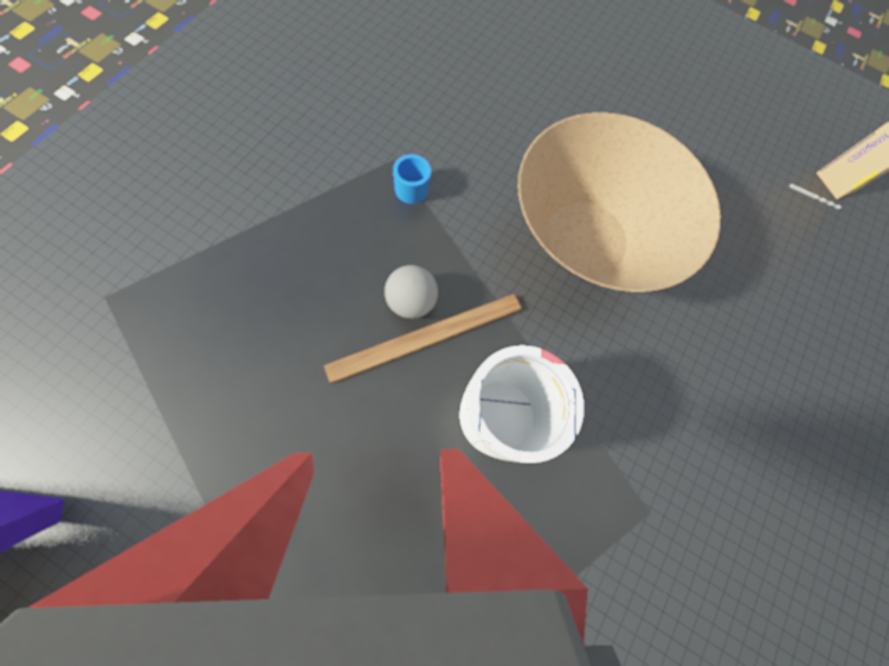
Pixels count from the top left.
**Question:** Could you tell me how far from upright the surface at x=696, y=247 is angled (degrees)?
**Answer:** 33 deg.

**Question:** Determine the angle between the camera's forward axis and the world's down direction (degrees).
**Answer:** 18 deg.

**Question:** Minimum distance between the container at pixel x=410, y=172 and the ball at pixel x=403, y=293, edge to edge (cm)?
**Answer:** 7 cm.

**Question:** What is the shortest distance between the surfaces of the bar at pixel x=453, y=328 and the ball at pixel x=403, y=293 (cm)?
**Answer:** 1 cm.

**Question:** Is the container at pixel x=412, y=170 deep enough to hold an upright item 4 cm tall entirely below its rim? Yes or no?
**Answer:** No.

